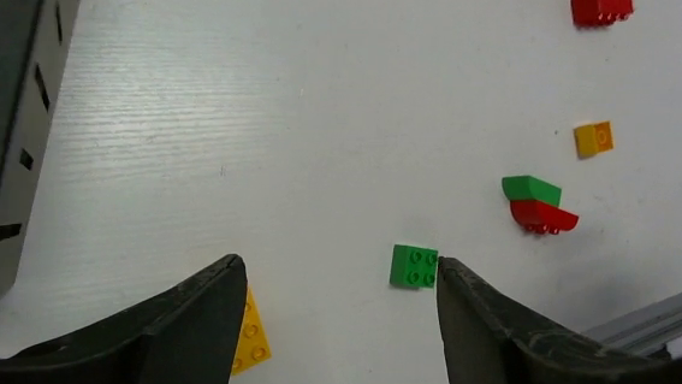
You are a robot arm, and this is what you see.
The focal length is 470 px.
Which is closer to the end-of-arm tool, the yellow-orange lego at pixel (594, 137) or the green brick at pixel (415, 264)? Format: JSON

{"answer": "green brick"}

